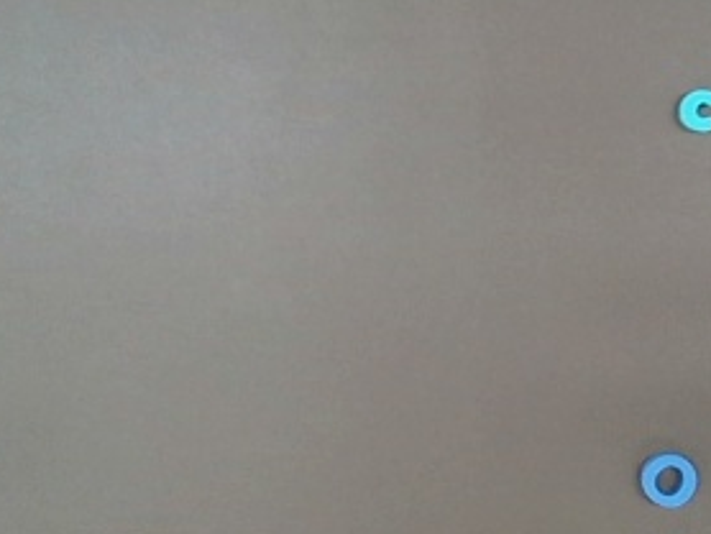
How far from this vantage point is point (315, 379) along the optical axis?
61.4cm

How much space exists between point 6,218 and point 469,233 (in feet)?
0.912

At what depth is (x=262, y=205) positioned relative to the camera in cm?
60.9

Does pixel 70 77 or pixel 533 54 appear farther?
pixel 70 77

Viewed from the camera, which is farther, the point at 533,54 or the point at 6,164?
the point at 6,164

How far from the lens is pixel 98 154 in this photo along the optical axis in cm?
61.9

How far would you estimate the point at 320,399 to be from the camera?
61.5cm

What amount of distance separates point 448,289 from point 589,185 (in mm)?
106

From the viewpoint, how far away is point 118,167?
61.8cm

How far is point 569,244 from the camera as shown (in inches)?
23.11

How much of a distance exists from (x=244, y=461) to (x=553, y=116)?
0.281 meters

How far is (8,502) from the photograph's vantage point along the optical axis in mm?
645

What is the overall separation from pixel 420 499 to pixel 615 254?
0.191m

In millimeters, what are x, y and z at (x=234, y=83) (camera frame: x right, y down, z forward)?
(-71, -110, 605)

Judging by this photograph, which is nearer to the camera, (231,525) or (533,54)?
(533,54)

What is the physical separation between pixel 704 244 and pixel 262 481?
1.003 feet

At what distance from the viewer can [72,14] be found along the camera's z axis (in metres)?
0.614

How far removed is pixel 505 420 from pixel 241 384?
161mm

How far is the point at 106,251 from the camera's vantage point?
624 mm

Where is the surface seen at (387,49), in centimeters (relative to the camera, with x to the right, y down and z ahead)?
(2.0, -13.0, 59.1)

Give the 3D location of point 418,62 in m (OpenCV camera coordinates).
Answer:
(0.038, -0.122, 0.589)
